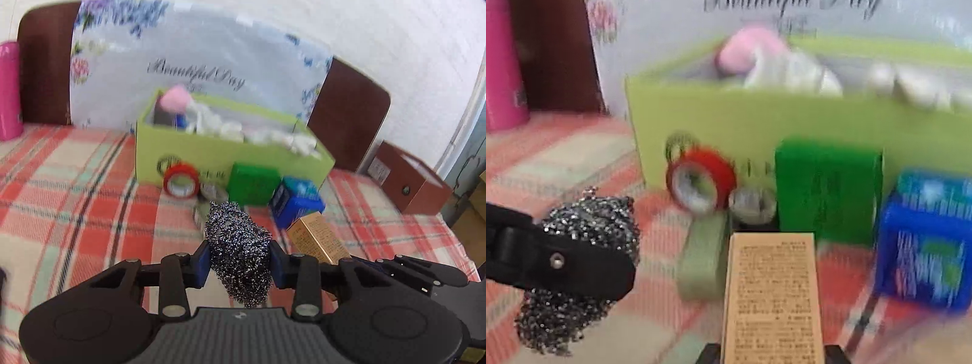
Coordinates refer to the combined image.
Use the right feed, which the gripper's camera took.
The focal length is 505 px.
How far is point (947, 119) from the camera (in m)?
0.251
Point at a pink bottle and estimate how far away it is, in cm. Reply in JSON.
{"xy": [492, 57], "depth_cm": 51.9}
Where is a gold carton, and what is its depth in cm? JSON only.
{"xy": [774, 330], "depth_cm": 13.1}
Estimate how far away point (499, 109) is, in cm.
54.8
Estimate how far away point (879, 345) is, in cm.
23.2
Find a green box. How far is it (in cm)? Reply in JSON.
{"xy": [827, 192], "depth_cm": 28.6}
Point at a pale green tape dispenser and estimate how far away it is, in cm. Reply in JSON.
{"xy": [704, 256], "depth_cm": 26.4}
